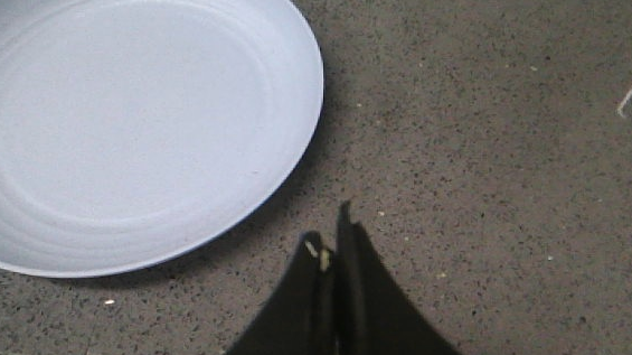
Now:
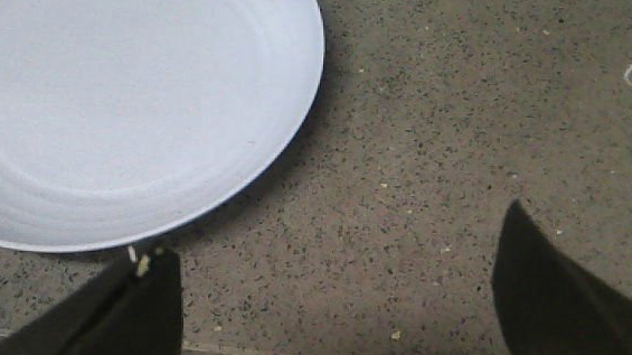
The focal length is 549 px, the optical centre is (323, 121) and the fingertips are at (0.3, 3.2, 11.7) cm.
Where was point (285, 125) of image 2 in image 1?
[287, 158]
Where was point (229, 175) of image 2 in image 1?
[233, 204]
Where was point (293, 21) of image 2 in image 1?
[294, 60]
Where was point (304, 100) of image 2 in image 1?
[305, 133]
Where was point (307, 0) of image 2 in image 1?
[307, 40]
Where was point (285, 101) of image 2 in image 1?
[287, 134]
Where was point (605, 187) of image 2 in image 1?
[594, 215]
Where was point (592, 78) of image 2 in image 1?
[579, 112]
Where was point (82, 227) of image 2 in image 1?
[91, 255]
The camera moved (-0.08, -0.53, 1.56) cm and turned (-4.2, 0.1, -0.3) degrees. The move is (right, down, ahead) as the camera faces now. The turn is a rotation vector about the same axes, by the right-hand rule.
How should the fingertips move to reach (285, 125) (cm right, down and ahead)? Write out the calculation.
In image 1: (287, 158)
Lens distortion: small
With the camera's turn undone = (287, 158) rotated by (4.2, -0.1, 0.3) degrees = (286, 118)
Disparity in y = 118 − 125 = -7 px, too small to triangulate
Depth ≈ 27.7 cm
Right of the camera = (x − centre x) × depth ÷ focal length = (285 − 323) × 27.7 ÷ 549 = -1.9 cm
Down from the camera = (y − centre y) × depth ÷ focal length = (125 − 121) × 27.7 ÷ 549 = 0.2 cm
Offset = (right, down, depth) − fingertips = (-1.9, 0.2, 27.7) − (0.3, 3.2, 11.7) = (-2.2, -3.0, 16.0) cm
If I closed now, would that point be between the fingertips? no
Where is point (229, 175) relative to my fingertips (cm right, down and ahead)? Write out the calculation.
In image 1: (233, 204)
Lens distortion: small, but the shift is too small to rely on once the turn is undone
Depth ≈ 27.2 cm
Right of the camera = (x − centre x) × depth ÷ focal length = (229 − 323) × 27.2 ÷ 549 = -4.7 cm
Down from the camera = (y − centre y) × depth ÷ focal length = (175 − 121) × 27.2 ÷ 549 = 2.7 cm
Offset = (right, down, depth) − fingertips = (-4.7, 2.7, 27.2) − (0.3, 3.2, 11.7) = (-5.0, -0.5, 15.5) cm
If I closed now, would that point be between the fingertips? no
